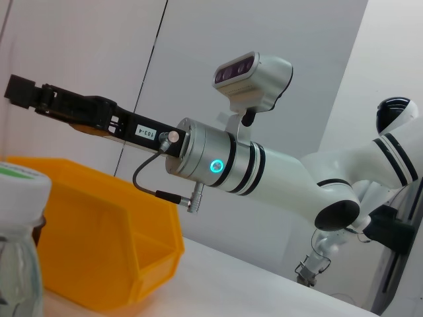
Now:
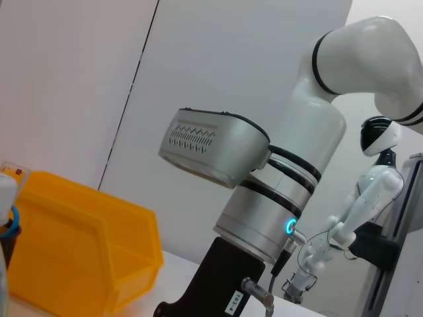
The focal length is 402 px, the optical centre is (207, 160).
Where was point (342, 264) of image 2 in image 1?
[356, 247]
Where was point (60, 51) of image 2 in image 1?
[76, 35]
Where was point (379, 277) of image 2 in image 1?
[393, 260]
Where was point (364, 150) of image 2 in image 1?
[380, 132]
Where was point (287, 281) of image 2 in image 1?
[301, 264]
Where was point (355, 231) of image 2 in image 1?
[370, 214]
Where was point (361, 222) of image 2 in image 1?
[376, 205]
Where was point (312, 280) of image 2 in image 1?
[326, 263]
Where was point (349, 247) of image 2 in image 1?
[363, 231]
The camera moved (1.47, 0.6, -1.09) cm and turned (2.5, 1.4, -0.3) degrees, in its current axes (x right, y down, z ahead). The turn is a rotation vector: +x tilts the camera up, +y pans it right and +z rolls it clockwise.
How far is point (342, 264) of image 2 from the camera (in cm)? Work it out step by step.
Match in image 1: (356, 247)
Lens distortion: small
With the camera's turn undone = (356, 247) rotated by (-2.5, -1.4, 0.3) degrees = (346, 265)
Shift in x = 346 - 342 = 4 px, too small to triangulate
Depth: about 221.7 cm
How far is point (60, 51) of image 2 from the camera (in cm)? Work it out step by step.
Match in image 1: (76, 35)
Lens distortion: small
With the camera's turn undone = (76, 35) rotated by (-2.5, -1.4, 0.3) degrees = (67, 52)
Shift in x = 67 - 60 = 7 px, too small to triangulate
Depth: about 62.7 cm
